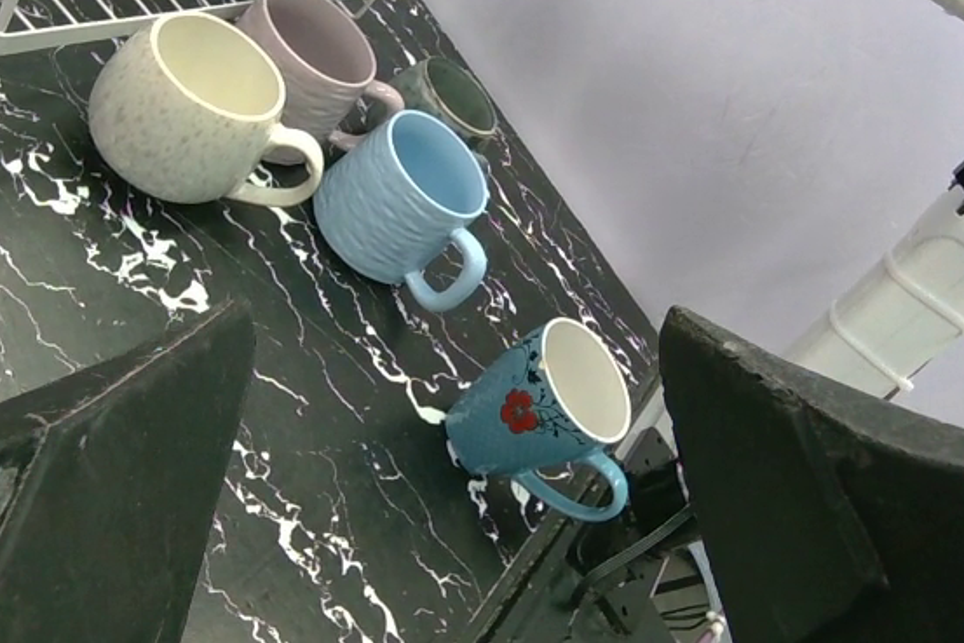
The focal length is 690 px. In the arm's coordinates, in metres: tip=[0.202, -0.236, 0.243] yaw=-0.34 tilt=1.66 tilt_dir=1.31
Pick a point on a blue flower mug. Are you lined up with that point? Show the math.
Blue flower mug: at (549, 403)
Going straight down, the gripper lands at: (61, 596)
Offset right in the picture ≈ 0.186 m
Offset up in the picture ≈ 0.122 m
Picture right, in the arm's axes = (cos(yaw), sin(yaw)) = (cos(-0.34), sin(-0.34)) = (0.943, -0.333)
Picture up, in the arm's axes = (-sin(yaw), cos(yaw)) = (0.333, 0.943)
Move = offset right × picture right + offset up × picture up = 0.186 × (0.943, -0.333) + 0.122 × (0.333, 0.943) = (0.216, 0.053) m
Goal = tip + move = (0.202, -0.236) + (0.216, 0.053) = (0.418, -0.183) m
Length of the move = √(0.216² + 0.053²) = 0.222 m
Lined up (within 0.02 m)? 0.222 ≥ 0.02, so no
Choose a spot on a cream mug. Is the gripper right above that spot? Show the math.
Cream mug: at (189, 96)
Going straight down, the gripper lands at: (61, 596)
Offset right in the picture ≈ -0.055 m (measured parallel to the ground, though from here the point appears right of the landing spot)
Offset up in the picture ≈ 0.198 m
Picture right, in the arm's axes = (cos(yaw), sin(yaw)) = (cos(-0.34), sin(-0.34)) = (0.943, -0.333)
Picture up, in the arm's axes = (-sin(yaw), cos(yaw)) = (0.333, 0.943)
Move = offset right × picture right + offset up × picture up = -0.055 × (0.943, -0.333) + 0.198 × (0.333, 0.943) = (0.014, 0.205) m
Goal = tip + move = (0.202, -0.236) + (0.014, 0.205) = (0.216, -0.031) m
Length of the move = √(0.014² + 0.205²) = 0.205 m
Lined up (within 0.02 m)? 0.205 ≥ 0.02, so no
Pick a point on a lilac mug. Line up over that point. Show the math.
Lilac mug: at (286, 11)
Going straight down, the gripper lands at: (61, 596)
Offset right in the picture ≈ -0.026 m (measured parallel to the ground, though from here the point appears right of the landing spot)
Offset up in the picture ≈ 0.359 m
Picture right, in the arm's axes = (cos(yaw), sin(yaw)) = (cos(-0.34), sin(-0.34)) = (0.943, -0.333)
Picture up, in the arm's axes = (-sin(yaw), cos(yaw)) = (0.333, 0.943)
Move = offset right × picture right + offset up × picture up = -0.026 × (0.943, -0.333) + 0.359 × (0.333, 0.943) = (0.095, 0.347) m
Goal = tip + move = (0.202, -0.236) + (0.095, 0.347) = (0.297, 0.111) m
Length of the move = √(0.095² + 0.347²) = 0.360 m
Lined up already (within 0.02 m)? 0.360 ≥ 0.02, so no
